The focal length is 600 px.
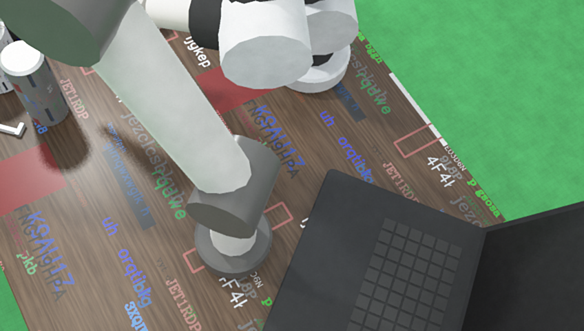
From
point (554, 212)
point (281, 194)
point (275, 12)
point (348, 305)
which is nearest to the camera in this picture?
point (275, 12)

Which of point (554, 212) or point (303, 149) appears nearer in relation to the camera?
point (554, 212)

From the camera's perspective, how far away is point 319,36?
2.640 feet

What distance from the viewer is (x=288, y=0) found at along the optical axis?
1.975 ft

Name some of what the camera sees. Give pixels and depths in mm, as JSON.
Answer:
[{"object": "can", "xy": [34, 83], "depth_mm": 754}]

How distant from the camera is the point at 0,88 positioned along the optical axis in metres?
0.85

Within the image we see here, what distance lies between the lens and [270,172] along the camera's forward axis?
0.62m

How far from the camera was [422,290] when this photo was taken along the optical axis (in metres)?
0.78

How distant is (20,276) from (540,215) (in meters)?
0.65

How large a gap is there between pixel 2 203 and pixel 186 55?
0.34m

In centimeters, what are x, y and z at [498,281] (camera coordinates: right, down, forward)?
(25.5, 14.4, 74.4)

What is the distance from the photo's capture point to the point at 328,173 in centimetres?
84.6

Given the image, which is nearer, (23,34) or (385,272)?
(23,34)

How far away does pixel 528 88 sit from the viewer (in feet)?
6.57

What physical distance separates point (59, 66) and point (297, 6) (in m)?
0.45

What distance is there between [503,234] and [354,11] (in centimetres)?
35.1

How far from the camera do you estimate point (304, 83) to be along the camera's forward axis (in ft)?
2.91

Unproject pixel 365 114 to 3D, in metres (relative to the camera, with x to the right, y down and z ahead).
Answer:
(0.111, -0.077, 0.907)
